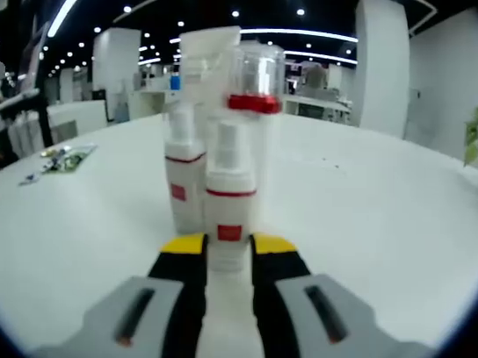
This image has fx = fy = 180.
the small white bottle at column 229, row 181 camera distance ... 9.8cm.
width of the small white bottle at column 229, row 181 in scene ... 2.8cm.
